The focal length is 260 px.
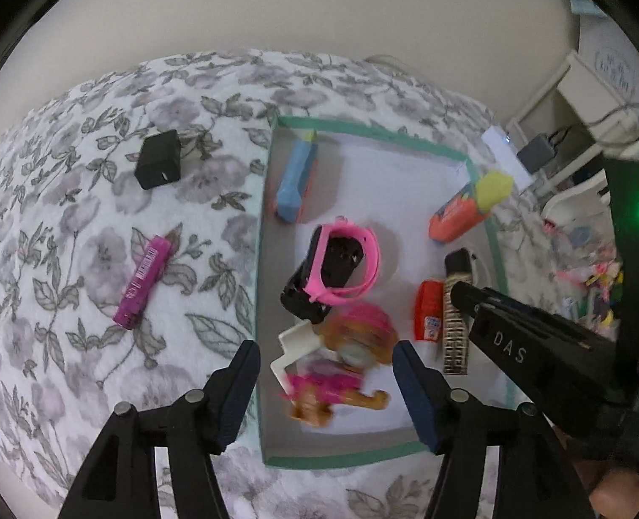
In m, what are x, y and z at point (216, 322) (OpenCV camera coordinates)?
(-0.078, 0.047, 0.181)

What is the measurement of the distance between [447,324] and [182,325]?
0.205 m

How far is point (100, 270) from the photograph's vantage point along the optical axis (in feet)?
0.567

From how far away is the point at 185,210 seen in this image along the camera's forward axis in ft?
0.678

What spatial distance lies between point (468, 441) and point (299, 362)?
13.2cm

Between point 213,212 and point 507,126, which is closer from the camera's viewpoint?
point 213,212

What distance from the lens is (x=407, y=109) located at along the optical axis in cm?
31.8

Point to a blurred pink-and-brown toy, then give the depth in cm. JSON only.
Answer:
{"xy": [346, 356], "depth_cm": 16.6}

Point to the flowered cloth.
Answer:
(93, 242)

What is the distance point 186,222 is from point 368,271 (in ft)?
0.513

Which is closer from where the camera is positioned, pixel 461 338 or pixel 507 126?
pixel 461 338

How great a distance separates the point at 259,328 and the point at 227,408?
115mm

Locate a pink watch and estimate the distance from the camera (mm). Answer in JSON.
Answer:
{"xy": [338, 267], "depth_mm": 182}

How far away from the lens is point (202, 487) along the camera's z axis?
0.038m

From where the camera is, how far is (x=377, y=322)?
177 mm

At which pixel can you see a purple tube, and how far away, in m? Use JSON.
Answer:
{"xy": [142, 282], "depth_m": 0.170}

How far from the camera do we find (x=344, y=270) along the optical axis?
0.600 ft

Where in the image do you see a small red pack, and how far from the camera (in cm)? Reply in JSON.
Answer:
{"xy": [428, 309], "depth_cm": 19.0}

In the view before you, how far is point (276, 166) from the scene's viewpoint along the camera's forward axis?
9.06 inches

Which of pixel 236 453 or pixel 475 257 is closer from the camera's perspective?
pixel 236 453

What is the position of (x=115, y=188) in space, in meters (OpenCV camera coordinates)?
(-0.212, -0.078, 0.201)

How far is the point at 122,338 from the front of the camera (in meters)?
0.159
